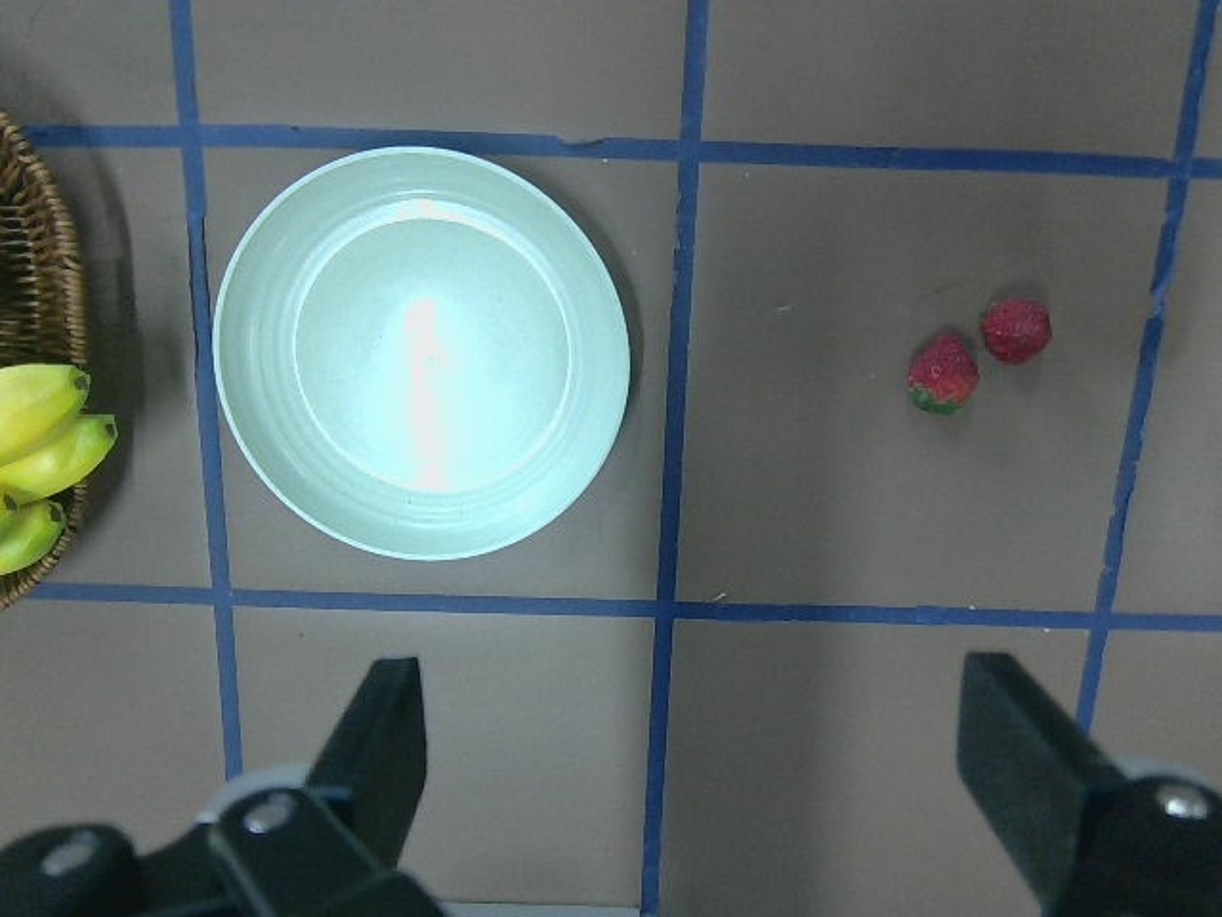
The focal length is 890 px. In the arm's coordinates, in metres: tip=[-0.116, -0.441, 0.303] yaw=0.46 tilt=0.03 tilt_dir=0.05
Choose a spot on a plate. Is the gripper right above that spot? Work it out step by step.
Plate: pixel (422, 339)
Where the gripper would land: (646, 404)
Gap right in the picture ≈ -0.110 m
Gap up in the picture ≈ 0.037 m
Picture right, in the arm's axes = (cos(yaw), sin(yaw)) = (cos(0.46), sin(0.46)) = (0.896, 0.444)
Picture up, in the arm's axes = (-sin(yaw), cos(yaw)) = (-0.444, 0.896)
Move = gap right × picture right + gap up × picture up = -0.110 × (0.896, 0.444) + 0.037 × (-0.444, 0.896) = (-0.115, -0.016) m
Goal = tip + move = (-0.116, -0.441) + (-0.115, -0.016) = (-0.231, -0.457) m
Distance to move = √((-0.115)² + (-0.016)²) = 0.116 m
Lined up (within 0.02 m)? 0.116 ≥ 0.02, so no
